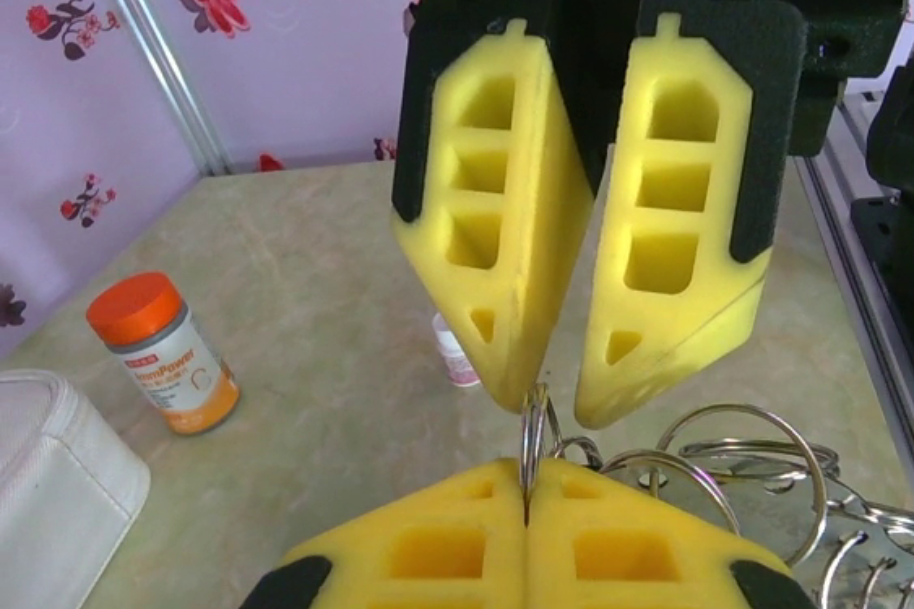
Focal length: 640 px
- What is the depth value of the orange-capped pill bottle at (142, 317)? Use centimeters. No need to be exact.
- 39 centimeters
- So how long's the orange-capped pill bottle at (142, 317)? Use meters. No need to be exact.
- 0.12 meters
